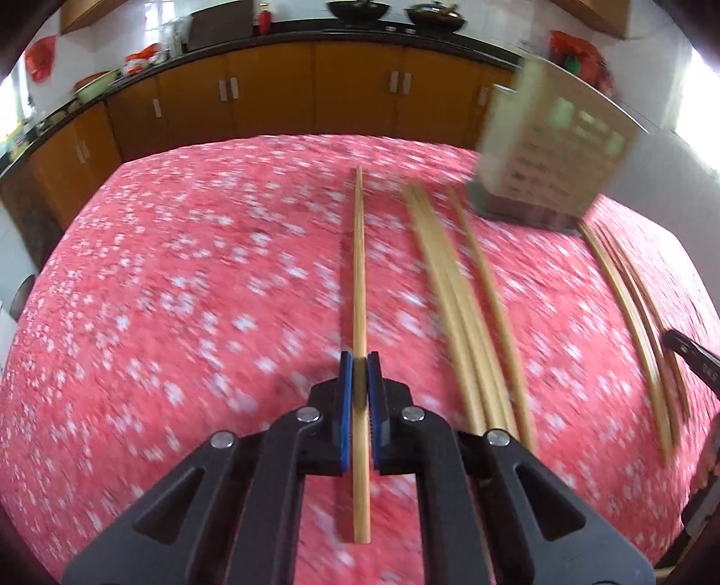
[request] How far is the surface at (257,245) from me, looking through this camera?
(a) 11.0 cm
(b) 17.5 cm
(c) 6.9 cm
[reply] (b) 17.5 cm
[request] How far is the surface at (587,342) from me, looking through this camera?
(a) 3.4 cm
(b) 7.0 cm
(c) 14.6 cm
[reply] (c) 14.6 cm
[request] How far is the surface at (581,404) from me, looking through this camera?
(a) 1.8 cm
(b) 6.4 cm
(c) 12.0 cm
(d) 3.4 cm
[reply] (c) 12.0 cm
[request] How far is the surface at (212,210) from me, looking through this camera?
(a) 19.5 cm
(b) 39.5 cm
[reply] (a) 19.5 cm
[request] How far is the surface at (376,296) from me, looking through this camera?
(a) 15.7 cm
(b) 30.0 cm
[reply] (a) 15.7 cm
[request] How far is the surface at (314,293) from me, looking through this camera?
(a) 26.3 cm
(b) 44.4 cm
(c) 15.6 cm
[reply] (c) 15.6 cm
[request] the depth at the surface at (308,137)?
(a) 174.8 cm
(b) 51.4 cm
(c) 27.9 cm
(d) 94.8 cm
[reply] (c) 27.9 cm
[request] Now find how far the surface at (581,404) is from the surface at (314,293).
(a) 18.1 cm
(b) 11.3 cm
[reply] (a) 18.1 cm
